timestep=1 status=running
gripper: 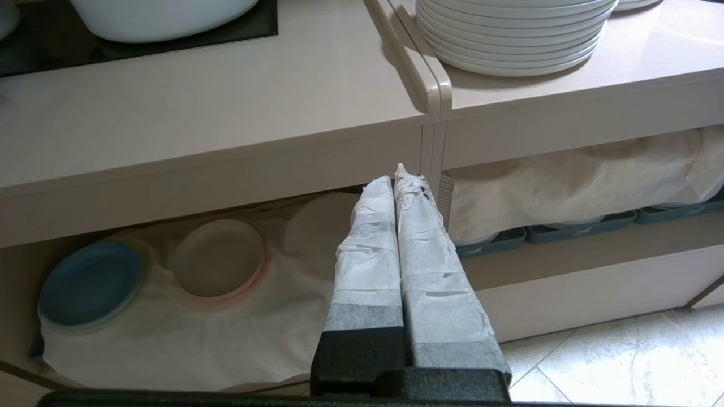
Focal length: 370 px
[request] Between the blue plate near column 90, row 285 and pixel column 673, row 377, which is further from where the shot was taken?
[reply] Looks like pixel column 673, row 377.
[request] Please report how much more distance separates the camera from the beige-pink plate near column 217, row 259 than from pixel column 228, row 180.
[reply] The gap is 0.368 m.
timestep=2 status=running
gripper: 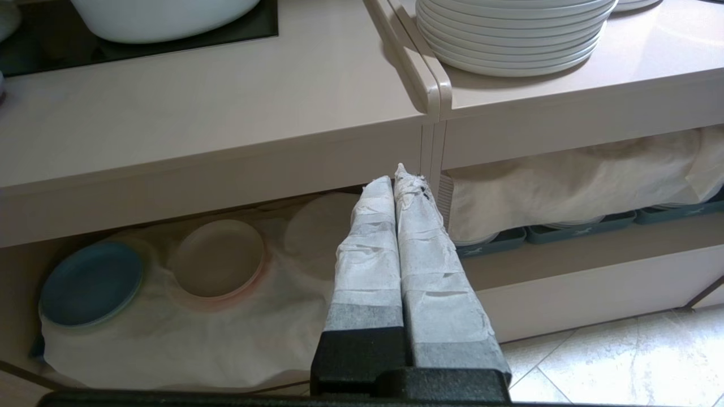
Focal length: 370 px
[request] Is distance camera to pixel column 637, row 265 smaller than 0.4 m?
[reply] no
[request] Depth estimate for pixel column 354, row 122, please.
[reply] About 0.409 m from the camera.
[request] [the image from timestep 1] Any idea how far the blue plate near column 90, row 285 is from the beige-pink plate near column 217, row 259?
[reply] It's about 0.275 m.
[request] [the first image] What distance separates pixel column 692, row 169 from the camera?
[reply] Somewhere near 0.747 m.
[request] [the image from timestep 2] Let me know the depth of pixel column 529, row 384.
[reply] The camera is 1.013 m from pixel column 529, row 384.
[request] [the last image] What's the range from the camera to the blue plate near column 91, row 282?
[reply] Around 0.781 m.
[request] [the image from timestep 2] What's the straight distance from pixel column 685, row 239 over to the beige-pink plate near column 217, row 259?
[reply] approx 1.086 m
